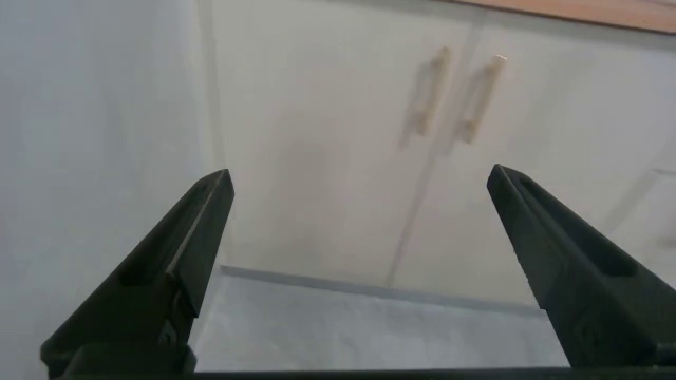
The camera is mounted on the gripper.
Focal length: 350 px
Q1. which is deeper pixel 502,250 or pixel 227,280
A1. The farther one is pixel 227,280.

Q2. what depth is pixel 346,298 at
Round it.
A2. Close to 94 centimeters.

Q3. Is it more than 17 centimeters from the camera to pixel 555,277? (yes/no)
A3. No.

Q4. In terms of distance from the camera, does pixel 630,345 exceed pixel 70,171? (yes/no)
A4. No.

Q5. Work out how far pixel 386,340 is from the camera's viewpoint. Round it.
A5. 87 centimeters from the camera.

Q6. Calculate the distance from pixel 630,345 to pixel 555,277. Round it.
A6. About 3 centimeters apart.

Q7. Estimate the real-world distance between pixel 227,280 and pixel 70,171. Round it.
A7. The distance is about 62 centimeters.

